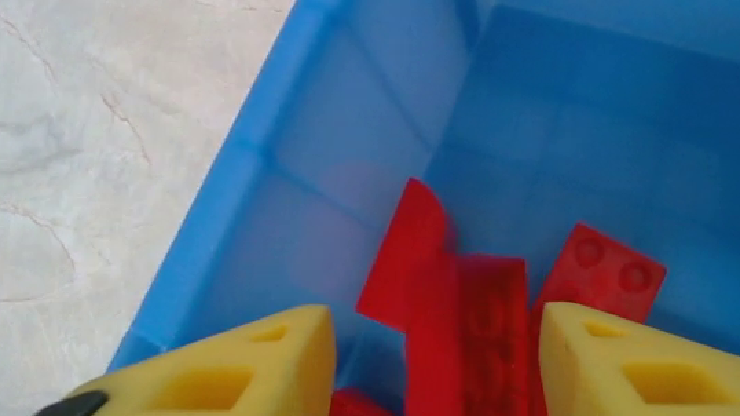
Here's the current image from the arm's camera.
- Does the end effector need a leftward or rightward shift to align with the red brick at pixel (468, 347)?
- Right.
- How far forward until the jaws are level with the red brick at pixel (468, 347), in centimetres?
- 4.4 centimetres.
